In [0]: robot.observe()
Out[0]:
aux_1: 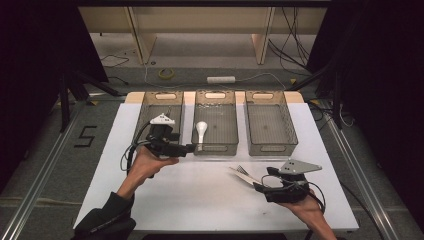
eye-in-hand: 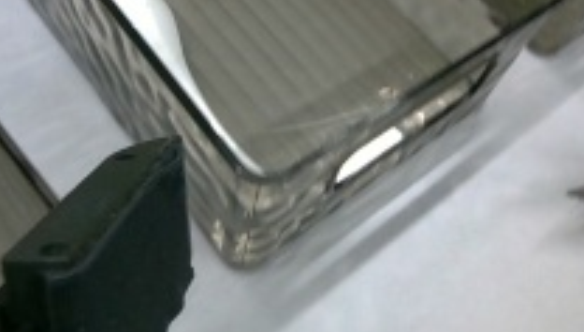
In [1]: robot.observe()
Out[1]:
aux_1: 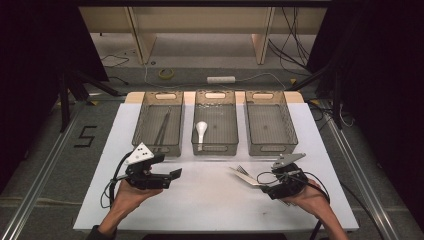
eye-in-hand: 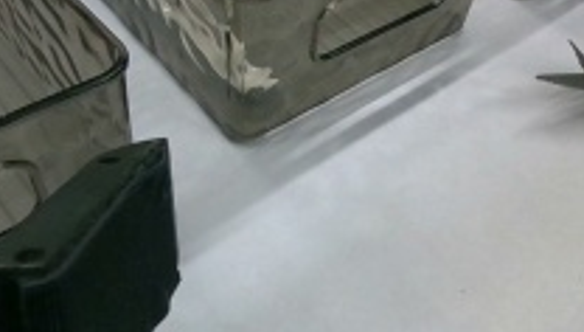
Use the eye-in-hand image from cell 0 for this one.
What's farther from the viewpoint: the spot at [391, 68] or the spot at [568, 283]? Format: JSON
{"estimate": "spot at [391, 68]"}
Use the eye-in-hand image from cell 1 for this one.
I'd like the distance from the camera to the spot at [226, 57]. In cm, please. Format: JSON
{"estimate_cm": 22.5}
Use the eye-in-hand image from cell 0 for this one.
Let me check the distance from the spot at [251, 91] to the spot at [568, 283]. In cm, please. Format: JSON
{"estimate_cm": 15.9}
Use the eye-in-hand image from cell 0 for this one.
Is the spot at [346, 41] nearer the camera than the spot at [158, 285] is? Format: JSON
{"estimate": false}
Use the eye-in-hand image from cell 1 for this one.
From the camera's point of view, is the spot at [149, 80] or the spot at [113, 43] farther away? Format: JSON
{"estimate": "spot at [149, 80]"}
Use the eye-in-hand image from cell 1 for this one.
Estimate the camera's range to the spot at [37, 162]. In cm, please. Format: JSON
{"estimate_cm": 17.6}
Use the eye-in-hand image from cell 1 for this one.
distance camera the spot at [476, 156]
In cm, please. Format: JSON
{"estimate_cm": 26.5}
